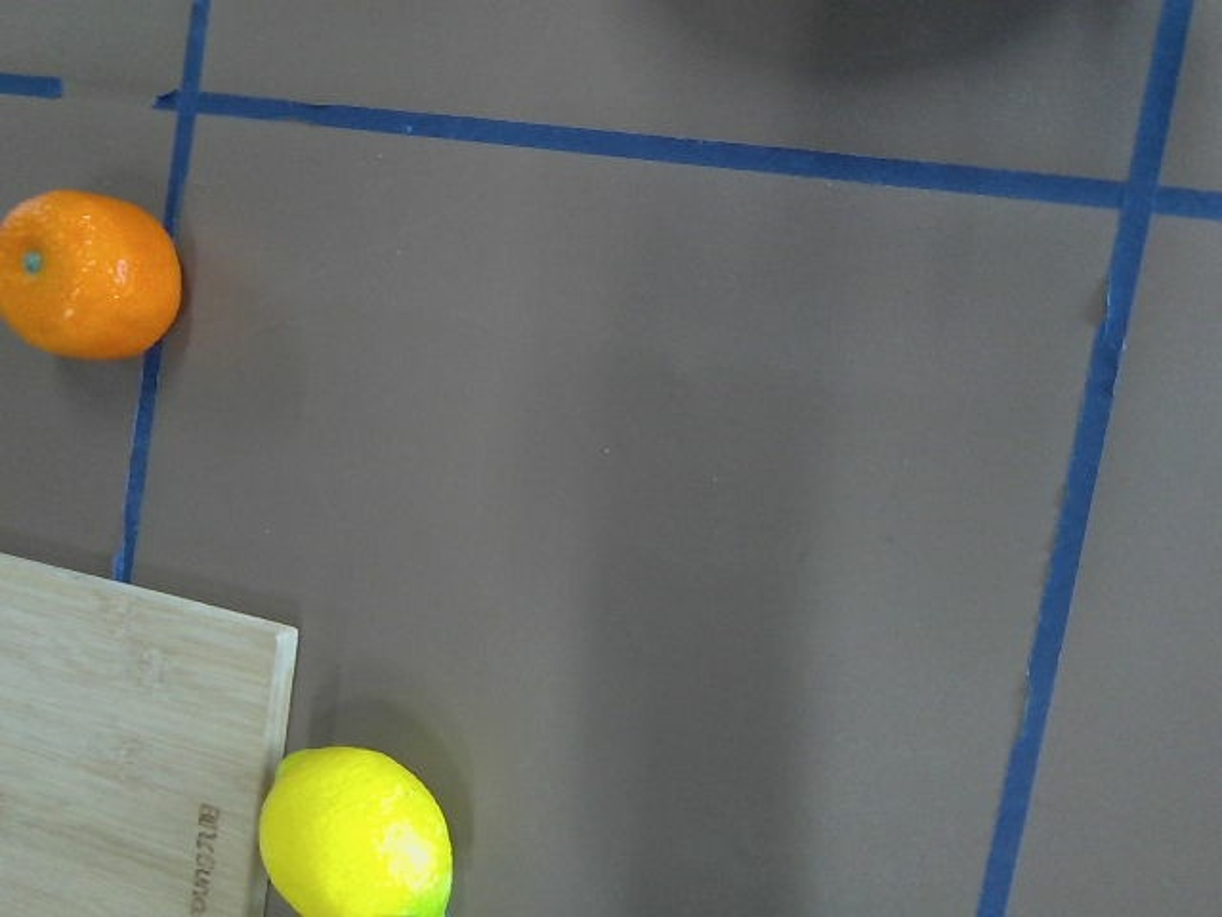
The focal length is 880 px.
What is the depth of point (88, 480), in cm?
43.0
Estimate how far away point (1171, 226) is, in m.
0.32
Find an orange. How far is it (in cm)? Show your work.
Pixel: (90, 276)
Edges: (90, 193), (90, 358)
Apparent size = 358 - 193 = 165 px
True size ≈ 7.0 cm
Depth = focal length × true size / apparent size = 880 × 7.0 / 165 = 37.3 cm
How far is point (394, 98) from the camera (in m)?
0.39
